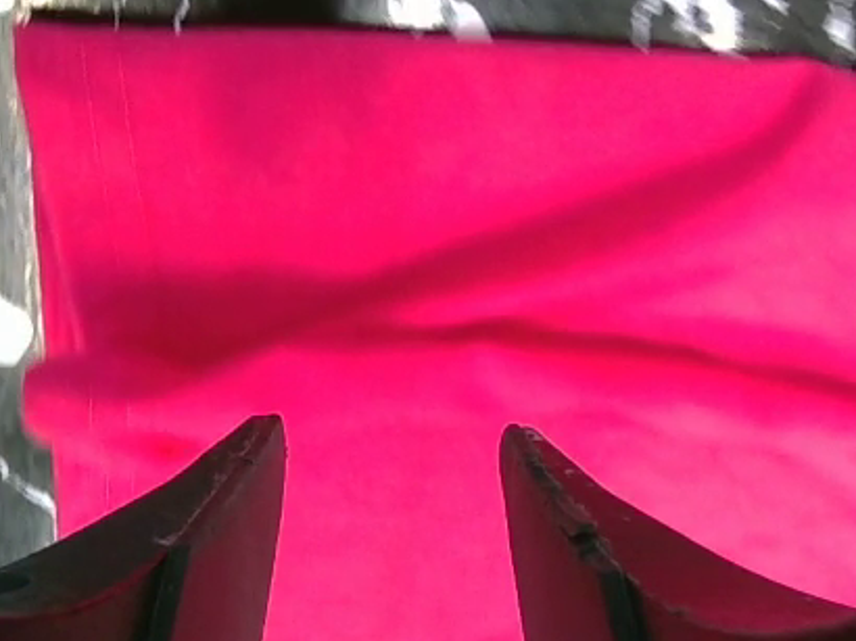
Camera-to-crimson cloth at [765, 285] range?
216 mm
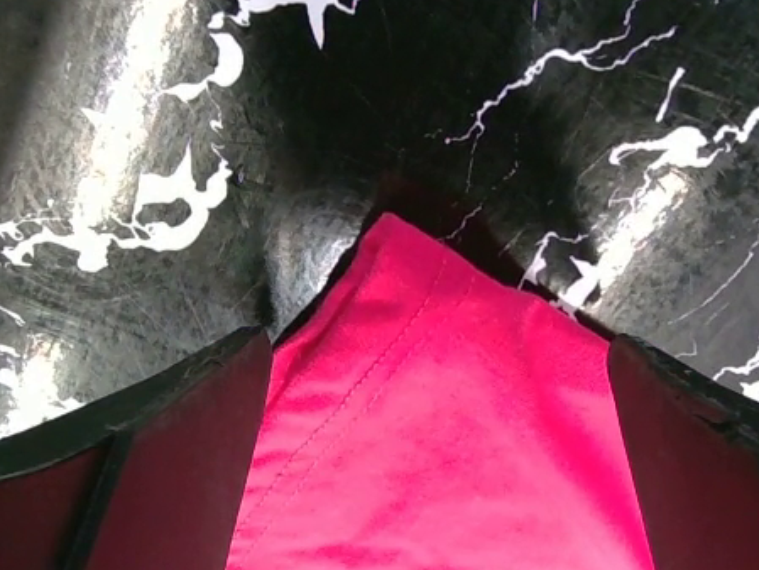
Camera-to-crimson cloth at [440, 504] range?
191 mm
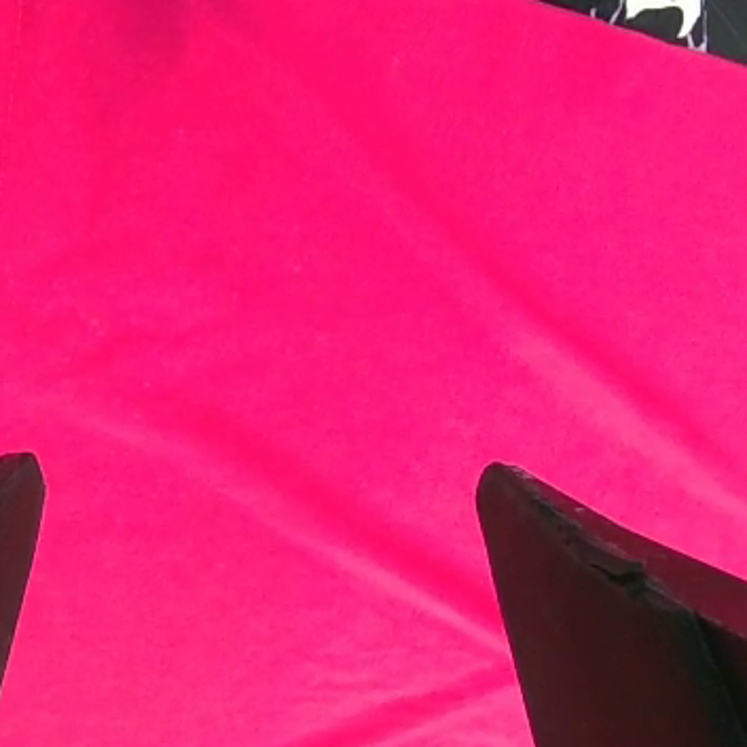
Camera-to-crimson cloth at [295, 227] range?
261 mm
